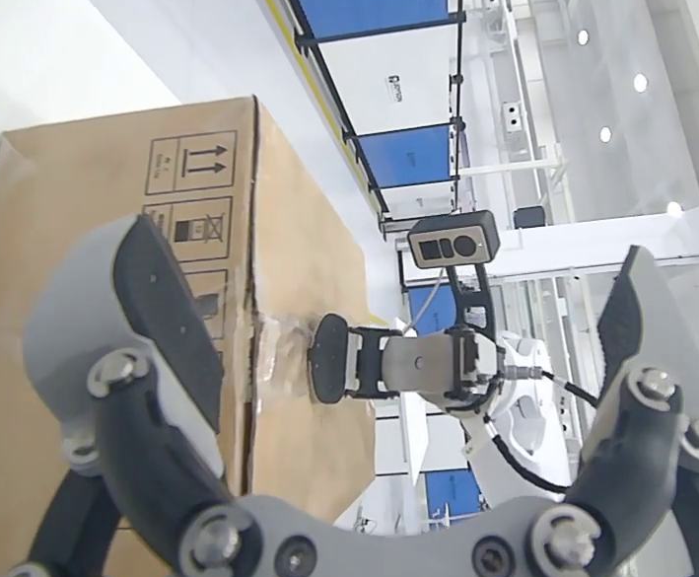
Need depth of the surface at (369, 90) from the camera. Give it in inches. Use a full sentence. The surface at (369, 90) is at a depth of 136in.
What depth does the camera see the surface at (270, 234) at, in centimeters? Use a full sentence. The estimated depth of the surface at (270, 234) from the camera is 26cm.
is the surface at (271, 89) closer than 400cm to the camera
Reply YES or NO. YES.
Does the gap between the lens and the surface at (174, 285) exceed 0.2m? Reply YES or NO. NO.
